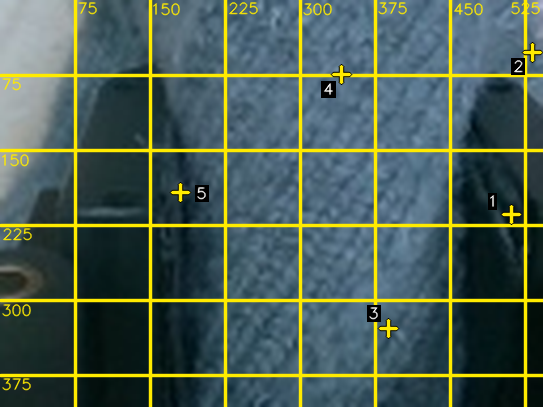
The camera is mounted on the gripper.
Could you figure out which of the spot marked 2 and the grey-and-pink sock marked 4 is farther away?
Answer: the spot marked 2
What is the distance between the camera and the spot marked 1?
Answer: ~79 mm
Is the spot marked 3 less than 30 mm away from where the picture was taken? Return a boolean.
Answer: false
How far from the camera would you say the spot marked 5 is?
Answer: ~83 mm
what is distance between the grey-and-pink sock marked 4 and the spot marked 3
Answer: ~22 mm
